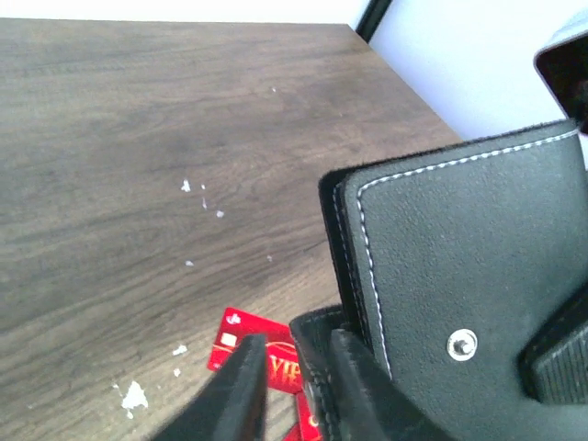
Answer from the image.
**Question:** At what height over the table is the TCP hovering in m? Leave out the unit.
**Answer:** 0.200

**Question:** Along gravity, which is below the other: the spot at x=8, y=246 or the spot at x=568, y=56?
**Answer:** spot at x=8, y=246

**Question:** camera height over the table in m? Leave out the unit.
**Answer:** 0.291

